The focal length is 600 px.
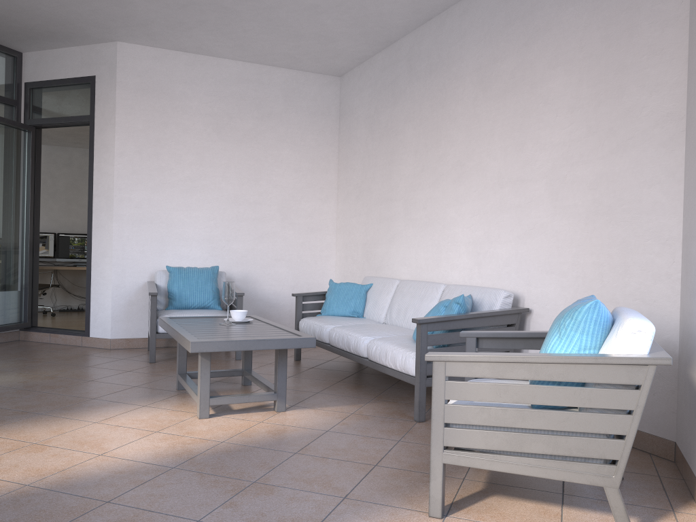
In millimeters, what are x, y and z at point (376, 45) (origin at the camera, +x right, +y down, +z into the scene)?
(267, -1998, 5581)

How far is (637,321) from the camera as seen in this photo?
2.04 meters

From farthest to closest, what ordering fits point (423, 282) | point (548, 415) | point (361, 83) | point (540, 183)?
point (361, 83) → point (423, 282) → point (540, 183) → point (548, 415)

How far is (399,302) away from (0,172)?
394 cm

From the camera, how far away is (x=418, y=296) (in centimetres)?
456

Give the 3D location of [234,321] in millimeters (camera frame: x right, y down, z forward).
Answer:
(-776, 414, 4106)

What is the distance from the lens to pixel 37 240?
619cm

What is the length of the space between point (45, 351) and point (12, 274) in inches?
35.6

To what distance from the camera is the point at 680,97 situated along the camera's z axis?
2.89 metres

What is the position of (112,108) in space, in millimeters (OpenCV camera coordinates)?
(-2221, -1439, 5684)

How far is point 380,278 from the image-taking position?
17.2 ft

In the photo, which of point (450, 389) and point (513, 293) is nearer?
point (450, 389)

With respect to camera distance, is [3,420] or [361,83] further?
[361,83]

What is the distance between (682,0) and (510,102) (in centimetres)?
125

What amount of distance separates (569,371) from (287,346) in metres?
1.74

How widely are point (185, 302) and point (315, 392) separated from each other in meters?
1.89

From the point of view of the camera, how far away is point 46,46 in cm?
586

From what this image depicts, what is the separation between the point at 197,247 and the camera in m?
6.01

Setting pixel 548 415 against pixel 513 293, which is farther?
pixel 513 293

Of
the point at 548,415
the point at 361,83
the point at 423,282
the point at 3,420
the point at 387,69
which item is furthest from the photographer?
the point at 361,83

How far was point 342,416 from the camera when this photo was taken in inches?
140

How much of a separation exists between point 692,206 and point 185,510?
2.44 m

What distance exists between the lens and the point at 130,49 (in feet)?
18.7
